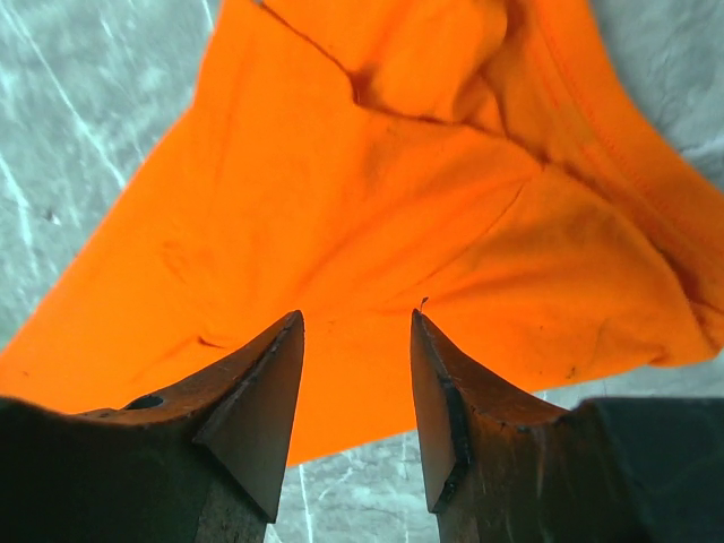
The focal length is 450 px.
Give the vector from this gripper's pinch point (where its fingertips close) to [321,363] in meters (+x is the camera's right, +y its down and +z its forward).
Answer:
(-0.022, 0.034, 0.099)

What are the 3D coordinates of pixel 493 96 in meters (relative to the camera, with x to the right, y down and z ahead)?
(0.045, -0.064, 0.164)

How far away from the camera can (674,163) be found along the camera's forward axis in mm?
148

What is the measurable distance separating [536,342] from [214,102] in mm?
190

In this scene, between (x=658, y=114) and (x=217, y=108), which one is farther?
(x=217, y=108)

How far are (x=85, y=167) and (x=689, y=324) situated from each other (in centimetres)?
34.5

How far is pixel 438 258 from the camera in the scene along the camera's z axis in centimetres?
18.8

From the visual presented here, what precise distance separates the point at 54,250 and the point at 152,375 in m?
0.128

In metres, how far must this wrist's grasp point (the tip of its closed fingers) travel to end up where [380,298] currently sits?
0.062

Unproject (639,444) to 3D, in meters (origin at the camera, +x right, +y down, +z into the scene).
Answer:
(0.019, 0.013, 0.031)

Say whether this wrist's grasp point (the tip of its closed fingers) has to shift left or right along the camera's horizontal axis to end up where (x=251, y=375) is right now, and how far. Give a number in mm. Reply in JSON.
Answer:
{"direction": "left", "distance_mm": 20}

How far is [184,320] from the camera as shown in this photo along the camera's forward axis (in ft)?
0.949

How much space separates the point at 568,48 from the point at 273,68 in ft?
0.402

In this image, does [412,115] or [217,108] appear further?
[217,108]

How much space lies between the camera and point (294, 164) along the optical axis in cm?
20.5

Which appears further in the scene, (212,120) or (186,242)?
(186,242)

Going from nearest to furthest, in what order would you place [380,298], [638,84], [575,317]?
[638,84] → [575,317] → [380,298]

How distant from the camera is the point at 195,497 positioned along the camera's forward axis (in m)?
0.063

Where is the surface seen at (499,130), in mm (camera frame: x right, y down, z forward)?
(48, -52, 167)

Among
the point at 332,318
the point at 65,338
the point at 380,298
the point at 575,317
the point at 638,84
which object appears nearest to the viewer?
the point at 638,84

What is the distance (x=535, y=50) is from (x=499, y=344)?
0.385 feet

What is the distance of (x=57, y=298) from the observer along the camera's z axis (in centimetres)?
35.6

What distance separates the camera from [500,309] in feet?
0.615

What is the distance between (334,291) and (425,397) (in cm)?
12.0

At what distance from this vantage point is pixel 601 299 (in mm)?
166

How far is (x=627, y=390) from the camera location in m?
0.183

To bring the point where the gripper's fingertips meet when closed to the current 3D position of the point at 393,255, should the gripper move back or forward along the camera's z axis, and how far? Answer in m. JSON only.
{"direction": "forward", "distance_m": 0.048}
